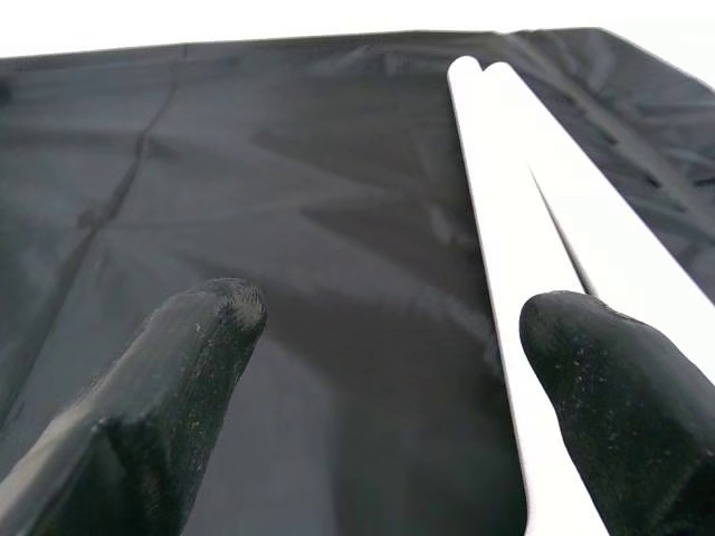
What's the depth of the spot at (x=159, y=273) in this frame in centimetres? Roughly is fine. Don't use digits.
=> Twenty-six centimetres
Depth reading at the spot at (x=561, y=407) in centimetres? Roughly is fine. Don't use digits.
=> Nine centimetres
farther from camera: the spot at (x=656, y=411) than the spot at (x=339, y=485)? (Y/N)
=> N
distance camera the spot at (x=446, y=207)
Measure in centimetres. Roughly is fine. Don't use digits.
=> Thirty centimetres
